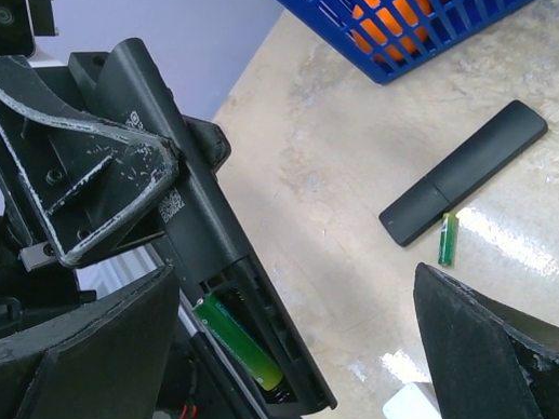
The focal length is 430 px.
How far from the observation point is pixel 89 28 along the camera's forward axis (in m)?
0.515

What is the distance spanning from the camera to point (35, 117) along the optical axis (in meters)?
0.175

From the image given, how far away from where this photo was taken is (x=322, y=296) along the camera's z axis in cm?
40.5

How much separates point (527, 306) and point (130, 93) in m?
0.292

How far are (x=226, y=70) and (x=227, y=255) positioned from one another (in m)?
0.522

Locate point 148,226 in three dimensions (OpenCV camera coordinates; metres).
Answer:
(-0.062, 0.008, 0.204)

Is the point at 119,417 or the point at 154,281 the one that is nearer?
the point at 119,417

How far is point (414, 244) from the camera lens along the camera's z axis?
36.4 cm

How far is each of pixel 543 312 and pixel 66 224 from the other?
0.301 meters

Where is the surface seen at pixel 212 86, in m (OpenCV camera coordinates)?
(-0.096, -0.176, 0.622)

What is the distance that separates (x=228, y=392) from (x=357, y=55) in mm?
357

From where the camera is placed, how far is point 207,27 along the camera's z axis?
580 mm

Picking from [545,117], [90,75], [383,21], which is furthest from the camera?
[383,21]

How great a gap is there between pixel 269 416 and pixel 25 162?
330 mm

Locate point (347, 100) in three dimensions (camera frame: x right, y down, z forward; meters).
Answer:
(0.075, -0.119, 0.469)

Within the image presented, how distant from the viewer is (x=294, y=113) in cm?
51.6

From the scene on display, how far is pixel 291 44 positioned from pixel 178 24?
14.8cm

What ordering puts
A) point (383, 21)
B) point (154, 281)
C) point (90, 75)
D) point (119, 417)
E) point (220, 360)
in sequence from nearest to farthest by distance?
point (119, 417), point (154, 281), point (90, 75), point (383, 21), point (220, 360)

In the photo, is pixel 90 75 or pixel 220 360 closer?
pixel 90 75

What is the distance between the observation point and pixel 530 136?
0.321 m

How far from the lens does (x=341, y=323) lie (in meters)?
0.383

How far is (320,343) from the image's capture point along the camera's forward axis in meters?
0.389

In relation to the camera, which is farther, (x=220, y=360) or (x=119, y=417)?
(x=220, y=360)
